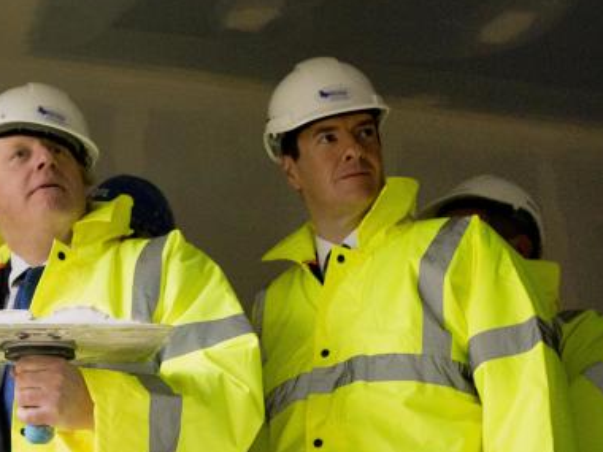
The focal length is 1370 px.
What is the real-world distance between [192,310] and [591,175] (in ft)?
7.64

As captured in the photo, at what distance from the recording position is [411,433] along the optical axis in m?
2.28

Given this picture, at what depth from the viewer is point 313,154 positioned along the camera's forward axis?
2.73 meters

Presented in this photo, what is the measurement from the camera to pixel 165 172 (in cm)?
366

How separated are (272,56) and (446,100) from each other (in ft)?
1.94

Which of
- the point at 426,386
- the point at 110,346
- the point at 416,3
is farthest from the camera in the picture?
the point at 416,3

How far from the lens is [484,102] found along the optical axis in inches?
161

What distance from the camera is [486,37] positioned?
12.5 ft

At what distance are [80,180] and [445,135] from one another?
1.79 metres

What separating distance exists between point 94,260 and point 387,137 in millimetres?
1872

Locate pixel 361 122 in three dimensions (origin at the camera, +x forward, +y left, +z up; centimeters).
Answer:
(277, -12, 20)

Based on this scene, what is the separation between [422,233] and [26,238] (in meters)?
0.71

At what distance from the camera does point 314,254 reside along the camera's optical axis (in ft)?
8.57

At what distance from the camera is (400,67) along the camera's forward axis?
3905 millimetres

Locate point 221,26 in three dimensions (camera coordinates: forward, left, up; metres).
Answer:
(3.61, 0.21, 0.52)

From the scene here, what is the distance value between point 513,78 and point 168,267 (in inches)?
78.9

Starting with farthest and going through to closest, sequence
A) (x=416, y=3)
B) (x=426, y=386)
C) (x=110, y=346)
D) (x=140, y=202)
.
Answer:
1. (x=416, y=3)
2. (x=140, y=202)
3. (x=426, y=386)
4. (x=110, y=346)

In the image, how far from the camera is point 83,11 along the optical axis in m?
3.48

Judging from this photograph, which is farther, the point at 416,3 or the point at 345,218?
the point at 416,3

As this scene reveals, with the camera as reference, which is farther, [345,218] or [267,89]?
[267,89]

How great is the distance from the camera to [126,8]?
3.48 meters

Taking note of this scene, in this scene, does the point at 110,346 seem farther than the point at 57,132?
No

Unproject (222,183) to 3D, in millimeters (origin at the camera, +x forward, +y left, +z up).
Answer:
(3699, 212, 115)
